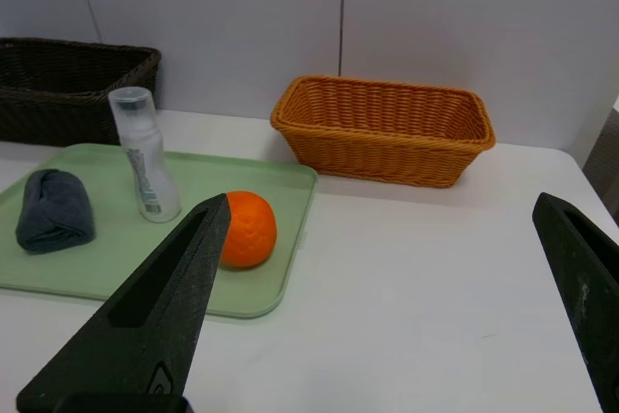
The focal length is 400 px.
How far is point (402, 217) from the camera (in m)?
0.503
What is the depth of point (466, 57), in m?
0.608
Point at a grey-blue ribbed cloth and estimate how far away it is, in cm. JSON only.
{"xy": [55, 227], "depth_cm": 41.4}
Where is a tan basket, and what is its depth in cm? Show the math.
Pixel: (369, 149)
Edge pixels: (270, 120), (494, 143)
Span in pixels = √((494 − 270)² + (143 − 120)²) = 225 px
True span ≈ 27.9 cm
Distance from the camera = focal length × true span / span in pixels = 400 × 27.9 / 225 = 49.6 cm
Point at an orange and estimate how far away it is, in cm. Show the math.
Pixel: (251, 238)
Edge pixels: (247, 266), (253, 193)
Span in pixels = √((253 − 247)² + (266 − 193)²) = 73 px
True span ≈ 7.3 cm
Distance from the camera = focal length × true span / span in pixels = 400 × 7.3 / 73 = 40.0 cm
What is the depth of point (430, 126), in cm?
64.6
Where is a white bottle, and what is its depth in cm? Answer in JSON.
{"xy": [131, 102], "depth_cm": 38.6}
